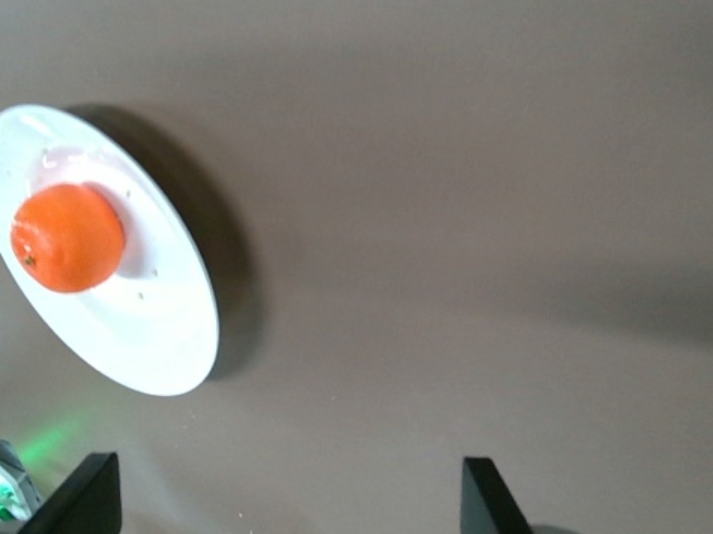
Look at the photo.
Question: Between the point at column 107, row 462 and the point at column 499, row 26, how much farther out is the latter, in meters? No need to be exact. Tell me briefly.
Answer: 0.08m more distance.

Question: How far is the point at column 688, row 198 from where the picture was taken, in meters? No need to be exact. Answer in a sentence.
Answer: The point at column 688, row 198 sits about 0.22m away.

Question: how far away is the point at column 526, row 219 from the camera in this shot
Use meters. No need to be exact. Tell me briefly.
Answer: Approximately 0.26m.

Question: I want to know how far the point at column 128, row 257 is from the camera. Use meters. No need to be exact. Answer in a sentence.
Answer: I'd say 0.41m.

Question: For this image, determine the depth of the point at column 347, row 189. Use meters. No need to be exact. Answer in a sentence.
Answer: That's 0.29m.

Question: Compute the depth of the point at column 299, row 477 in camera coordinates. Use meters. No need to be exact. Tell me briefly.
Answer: Maybe 0.45m.

